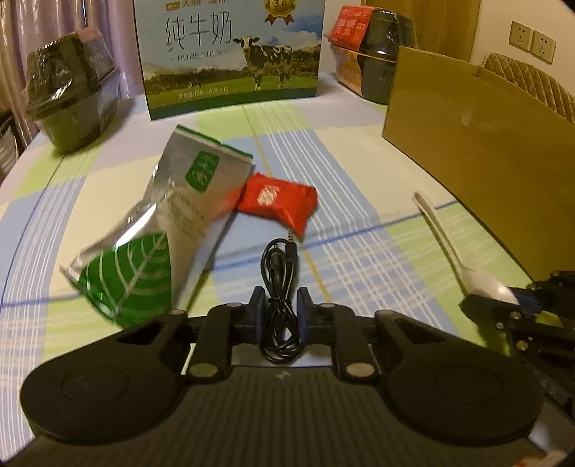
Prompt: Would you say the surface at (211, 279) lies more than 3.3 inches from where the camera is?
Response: Yep.

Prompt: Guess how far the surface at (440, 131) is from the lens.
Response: 23.7 centimeters.

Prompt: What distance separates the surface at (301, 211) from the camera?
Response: 20.5 centimeters.

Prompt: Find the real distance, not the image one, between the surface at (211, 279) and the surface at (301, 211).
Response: 8.4 centimeters.

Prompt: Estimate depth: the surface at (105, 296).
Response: 13.1 centimeters.

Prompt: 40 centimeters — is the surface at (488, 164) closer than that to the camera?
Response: Yep.

